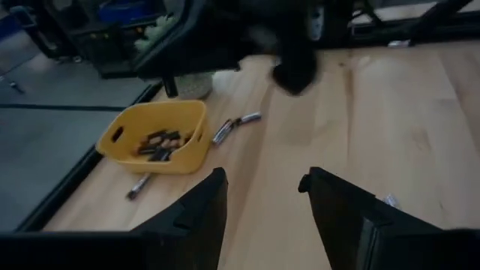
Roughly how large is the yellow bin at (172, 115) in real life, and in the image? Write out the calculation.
Actual size ≈ 16.1 cm
Edge pixels: (102, 137), (211, 137)
Apparent size = 211 - 102 = 109 px
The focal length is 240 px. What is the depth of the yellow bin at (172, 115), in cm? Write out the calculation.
Depth = focal length × actual size / apparent size = 240 × 16.1 / 109 = 35.4 cm
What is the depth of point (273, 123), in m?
0.38
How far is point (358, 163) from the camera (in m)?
0.29
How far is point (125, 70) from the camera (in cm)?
260.4
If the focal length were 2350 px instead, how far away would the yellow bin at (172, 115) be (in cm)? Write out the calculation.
Depth = focal length × actual size / apparent size = 2350 × 16.1 / 109 = 347.1 cm
